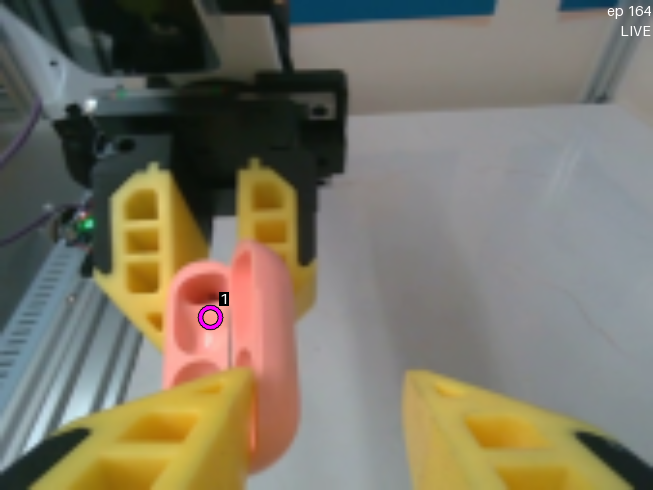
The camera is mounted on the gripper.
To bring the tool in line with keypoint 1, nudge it left.
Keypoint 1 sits 12 cm from the camera.
